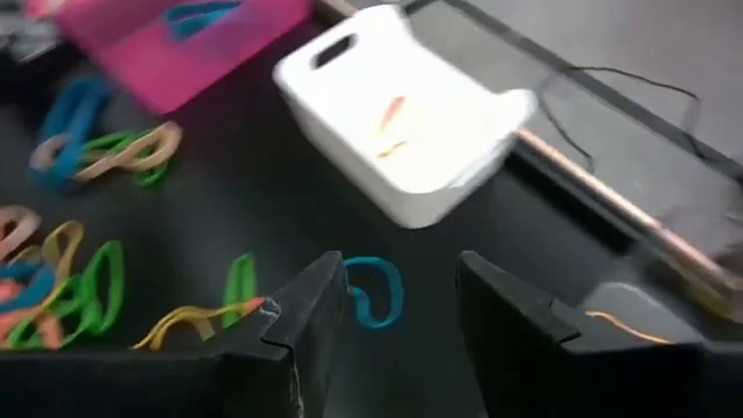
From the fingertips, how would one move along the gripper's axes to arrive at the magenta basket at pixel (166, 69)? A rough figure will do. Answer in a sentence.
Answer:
The displacement from the fingertips to the magenta basket at pixel (166, 69) in the end-effector frame is 9in left, 2in up and 13in forward.
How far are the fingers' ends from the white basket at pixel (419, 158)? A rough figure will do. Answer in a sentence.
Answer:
The distance separating the white basket at pixel (419, 158) from the fingertips is 11in.
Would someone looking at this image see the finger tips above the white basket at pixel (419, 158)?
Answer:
No.
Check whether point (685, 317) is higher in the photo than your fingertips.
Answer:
No.
